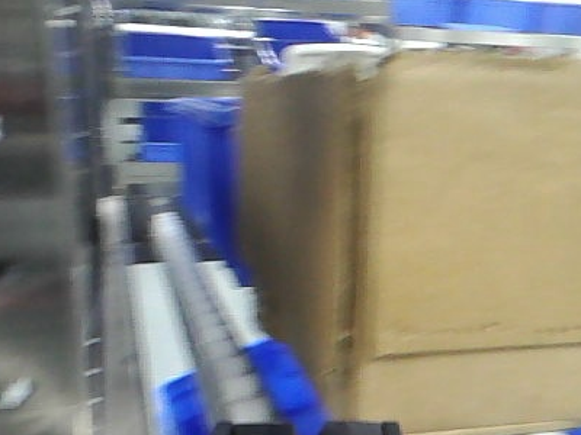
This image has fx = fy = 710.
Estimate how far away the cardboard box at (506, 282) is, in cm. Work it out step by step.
Physical size ≈ 18.2 cm
Opposite edges: (506, 60), (506, 432)
Size in the image = 432 - 60 = 372 px
Depth = focal length × physical size / size in the image = 710 × 18.2 / 372 = 34.7 cm
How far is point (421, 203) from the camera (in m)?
0.32
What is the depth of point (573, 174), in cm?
33.2
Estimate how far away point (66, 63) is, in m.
0.23
